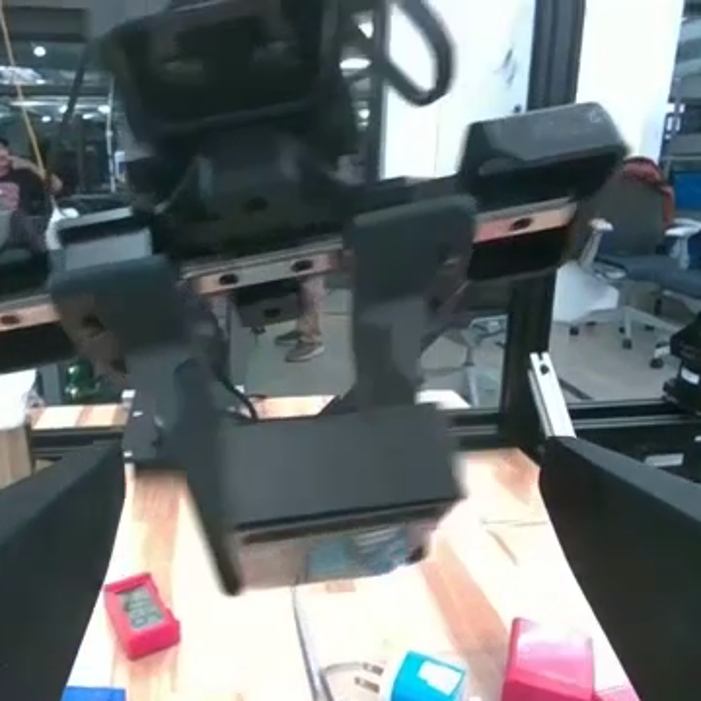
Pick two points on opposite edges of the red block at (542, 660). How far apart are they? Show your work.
Actual size ~ 4.7 cm
Opposite edges: (509, 660), (592, 660)
Size in the image = 592 - 509 = 83 px
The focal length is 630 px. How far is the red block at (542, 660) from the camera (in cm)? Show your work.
Depth = focal length * actual size / size in the image = 630 * 4.7 / 83 = 35.7 cm
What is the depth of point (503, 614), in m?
0.436
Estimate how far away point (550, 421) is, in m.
0.638
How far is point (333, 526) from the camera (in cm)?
9.3
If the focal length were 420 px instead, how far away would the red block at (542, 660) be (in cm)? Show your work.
Depth = focal length * actual size / size in the image = 420 * 4.7 / 83 = 23.8 cm
